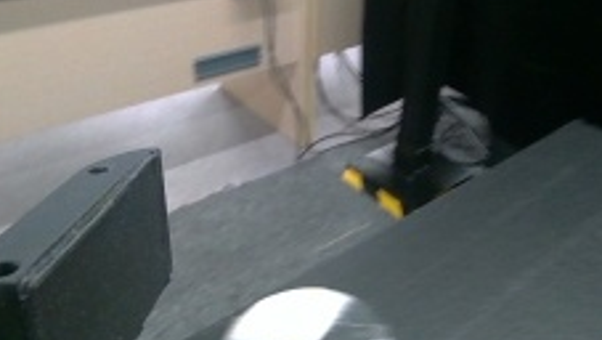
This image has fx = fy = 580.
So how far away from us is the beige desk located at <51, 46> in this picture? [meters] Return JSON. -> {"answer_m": 1.49}
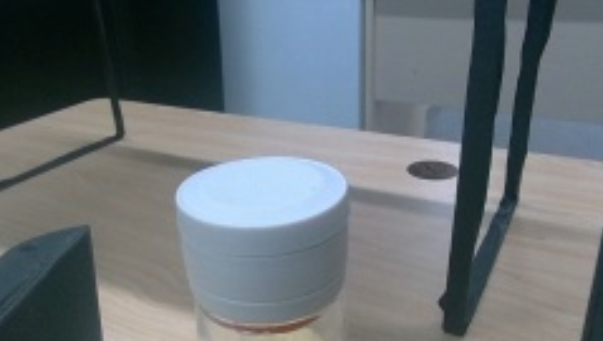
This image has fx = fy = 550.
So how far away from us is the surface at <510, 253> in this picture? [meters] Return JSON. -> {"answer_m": 0.48}
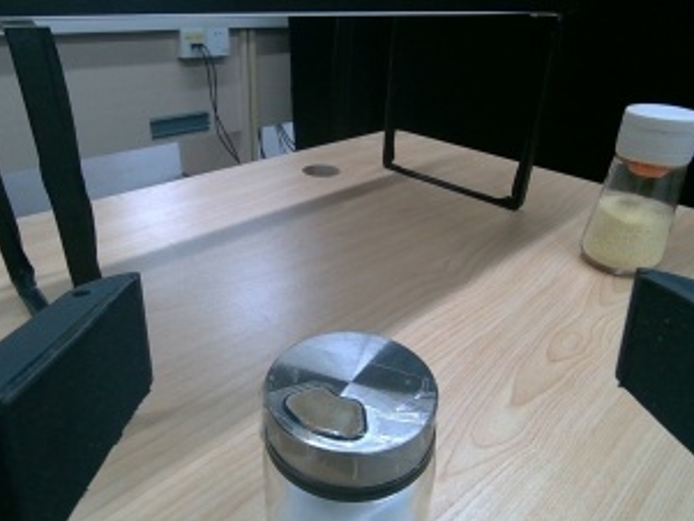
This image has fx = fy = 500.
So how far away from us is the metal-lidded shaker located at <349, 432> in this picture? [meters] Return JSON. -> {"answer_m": 0.15}
